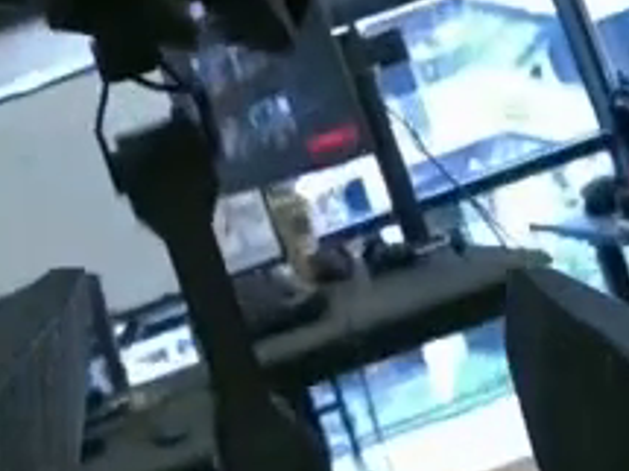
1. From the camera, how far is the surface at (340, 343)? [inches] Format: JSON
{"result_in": 47.7}
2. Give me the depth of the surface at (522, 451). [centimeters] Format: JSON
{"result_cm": 101.7}
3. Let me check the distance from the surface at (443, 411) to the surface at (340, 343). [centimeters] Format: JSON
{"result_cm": 240.4}
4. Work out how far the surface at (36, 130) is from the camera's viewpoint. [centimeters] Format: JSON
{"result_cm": 314.4}
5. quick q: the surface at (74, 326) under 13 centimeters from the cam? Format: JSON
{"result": true}
